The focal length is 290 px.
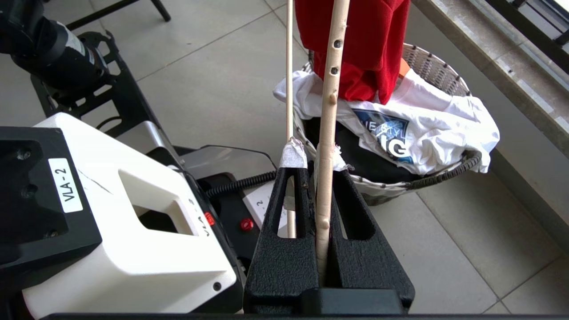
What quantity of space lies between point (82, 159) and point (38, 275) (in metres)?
0.079

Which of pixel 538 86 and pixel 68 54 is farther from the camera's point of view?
pixel 538 86

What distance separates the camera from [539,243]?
2.678ft

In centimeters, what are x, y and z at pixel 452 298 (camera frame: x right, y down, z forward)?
(45.5, 38.1, 78.3)

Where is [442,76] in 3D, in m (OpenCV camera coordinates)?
(0.346, -0.185, 0.639)

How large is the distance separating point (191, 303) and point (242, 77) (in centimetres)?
84.4

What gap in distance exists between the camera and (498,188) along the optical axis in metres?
0.870

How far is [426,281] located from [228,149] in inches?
25.73

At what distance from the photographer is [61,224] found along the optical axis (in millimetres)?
168

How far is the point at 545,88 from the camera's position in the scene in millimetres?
667

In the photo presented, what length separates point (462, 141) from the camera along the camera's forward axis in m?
0.535

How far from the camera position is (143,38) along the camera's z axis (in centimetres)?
112.9

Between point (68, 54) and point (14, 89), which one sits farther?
point (14, 89)

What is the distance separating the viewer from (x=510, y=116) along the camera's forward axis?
72.5 centimetres

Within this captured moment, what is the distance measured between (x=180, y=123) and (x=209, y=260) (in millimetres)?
763

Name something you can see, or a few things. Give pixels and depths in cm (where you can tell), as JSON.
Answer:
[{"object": "hanger", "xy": [327, 111]}, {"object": "garment", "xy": [360, 54]}, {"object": "basket", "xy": [438, 71], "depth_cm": 64.0}]

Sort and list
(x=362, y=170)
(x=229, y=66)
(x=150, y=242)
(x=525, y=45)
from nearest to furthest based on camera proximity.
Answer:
(x=150, y=242) → (x=362, y=170) → (x=525, y=45) → (x=229, y=66)

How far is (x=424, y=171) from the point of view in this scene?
552mm
